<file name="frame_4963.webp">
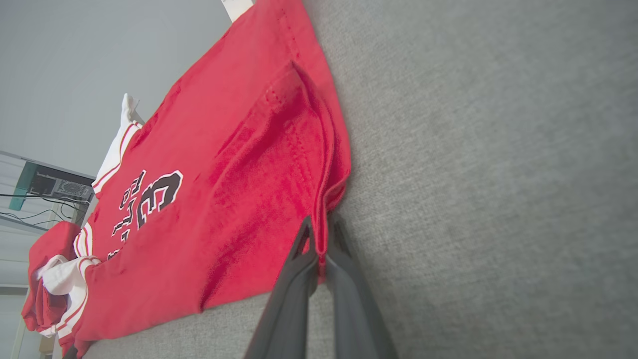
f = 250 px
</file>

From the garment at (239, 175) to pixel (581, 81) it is 12.7 centimeters.
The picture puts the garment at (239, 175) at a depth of 11.8 centimeters.
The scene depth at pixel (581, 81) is 6.6 centimeters.
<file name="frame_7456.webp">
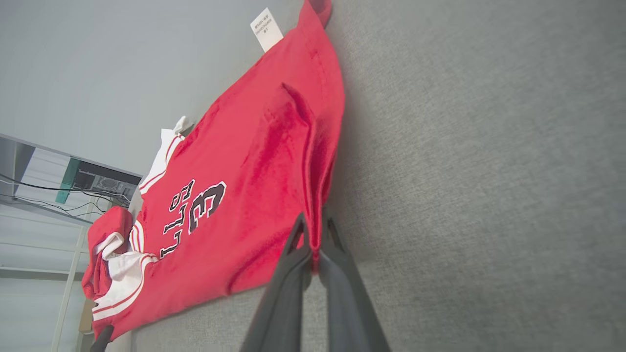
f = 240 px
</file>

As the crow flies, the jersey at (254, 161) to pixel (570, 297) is 17.8 centimeters.
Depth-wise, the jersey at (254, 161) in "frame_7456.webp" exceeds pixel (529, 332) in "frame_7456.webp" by 10.7 centimeters.
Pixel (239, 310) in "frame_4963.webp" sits 11.9 centimeters from the camera.
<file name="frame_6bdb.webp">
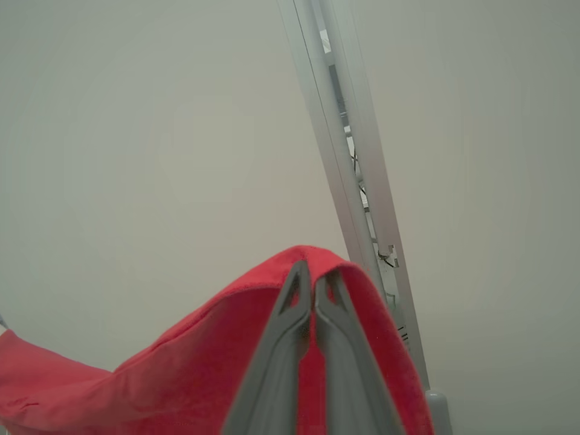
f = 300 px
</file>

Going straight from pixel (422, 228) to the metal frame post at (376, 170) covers 9.3 centimeters.
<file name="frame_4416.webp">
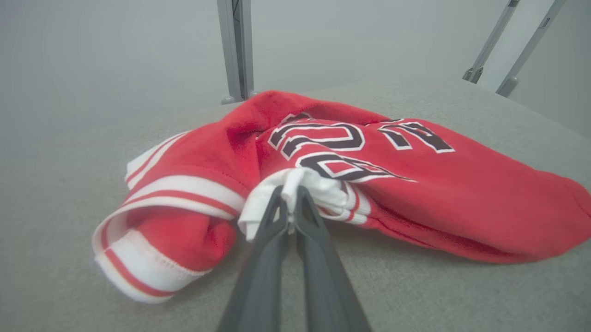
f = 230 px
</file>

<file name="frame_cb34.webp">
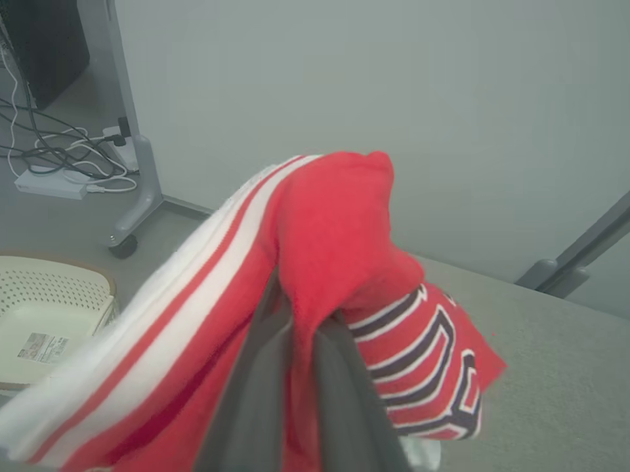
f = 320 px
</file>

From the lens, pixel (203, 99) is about 62.3 centimeters away.
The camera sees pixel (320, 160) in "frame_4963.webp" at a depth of 10.5 centimeters.
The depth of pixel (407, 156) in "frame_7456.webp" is 12.8 centimeters.
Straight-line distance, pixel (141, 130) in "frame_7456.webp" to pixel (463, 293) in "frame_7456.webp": 98.1 centimeters.
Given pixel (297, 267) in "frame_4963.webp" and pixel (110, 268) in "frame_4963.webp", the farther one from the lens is pixel (110, 268) in "frame_4963.webp".
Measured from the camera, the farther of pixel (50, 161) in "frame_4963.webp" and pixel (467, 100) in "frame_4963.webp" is pixel (50, 161) in "frame_4963.webp".
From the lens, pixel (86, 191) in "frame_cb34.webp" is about 81.1 centimeters away.
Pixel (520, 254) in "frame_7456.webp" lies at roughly 8.7 centimeters from the camera.
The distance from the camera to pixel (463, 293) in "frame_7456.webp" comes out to 9.4 centimeters.
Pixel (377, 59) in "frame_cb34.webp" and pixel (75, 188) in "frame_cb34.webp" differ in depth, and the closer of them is pixel (377, 59) in "frame_cb34.webp".
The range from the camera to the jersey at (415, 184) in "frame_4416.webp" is 12.0 centimeters.
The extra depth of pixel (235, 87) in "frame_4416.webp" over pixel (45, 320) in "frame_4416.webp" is 47.9 centimeters.
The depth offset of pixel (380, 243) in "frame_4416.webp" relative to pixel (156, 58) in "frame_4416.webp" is -30.6 centimeters.
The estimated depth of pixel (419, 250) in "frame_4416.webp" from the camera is 16.8 centimeters.
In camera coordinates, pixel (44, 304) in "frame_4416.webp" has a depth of 12.4 centimeters.
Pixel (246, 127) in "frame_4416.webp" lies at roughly 13.2 centimeters from the camera.
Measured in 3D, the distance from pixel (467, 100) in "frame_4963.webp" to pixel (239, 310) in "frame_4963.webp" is 13.2 centimeters.
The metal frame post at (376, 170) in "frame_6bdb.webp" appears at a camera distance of 36.9 centimeters.
